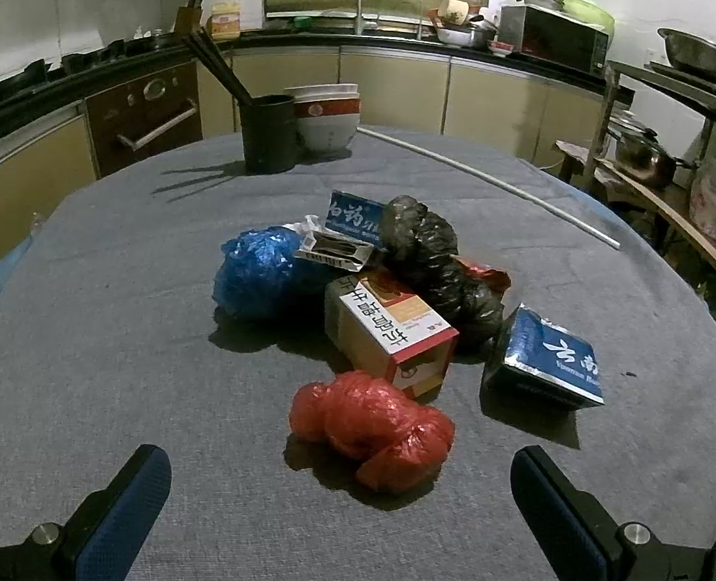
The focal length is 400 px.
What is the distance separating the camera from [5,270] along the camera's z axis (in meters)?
0.328

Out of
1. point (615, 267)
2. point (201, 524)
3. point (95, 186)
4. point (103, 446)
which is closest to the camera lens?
point (201, 524)

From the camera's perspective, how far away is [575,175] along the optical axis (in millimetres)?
1417

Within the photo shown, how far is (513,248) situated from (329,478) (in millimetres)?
319

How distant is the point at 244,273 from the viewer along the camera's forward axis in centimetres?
25.4

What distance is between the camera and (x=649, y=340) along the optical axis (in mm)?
310

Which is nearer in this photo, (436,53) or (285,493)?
(285,493)

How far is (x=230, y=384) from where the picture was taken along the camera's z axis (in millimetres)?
246

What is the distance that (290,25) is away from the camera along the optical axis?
1.710 m

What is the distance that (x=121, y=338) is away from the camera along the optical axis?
268mm

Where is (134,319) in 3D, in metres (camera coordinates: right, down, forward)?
(-0.180, 0.020, 0.286)

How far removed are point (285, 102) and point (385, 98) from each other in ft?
3.611

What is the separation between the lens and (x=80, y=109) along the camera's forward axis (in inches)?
22.07

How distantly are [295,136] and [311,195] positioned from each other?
12.0 cm

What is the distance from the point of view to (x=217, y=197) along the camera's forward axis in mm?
467

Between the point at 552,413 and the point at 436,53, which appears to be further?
the point at 436,53

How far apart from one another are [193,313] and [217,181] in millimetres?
277

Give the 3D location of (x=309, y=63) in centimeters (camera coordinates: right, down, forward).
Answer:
(-17.6, -88.7, 136.7)

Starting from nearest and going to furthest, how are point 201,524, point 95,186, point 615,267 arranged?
point 201,524, point 615,267, point 95,186

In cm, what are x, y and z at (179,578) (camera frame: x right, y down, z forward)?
(-8.7, 13.9, 14.4)

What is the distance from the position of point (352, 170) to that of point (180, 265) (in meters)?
0.294

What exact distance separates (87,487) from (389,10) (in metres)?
2.125

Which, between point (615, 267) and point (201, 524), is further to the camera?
point (615, 267)
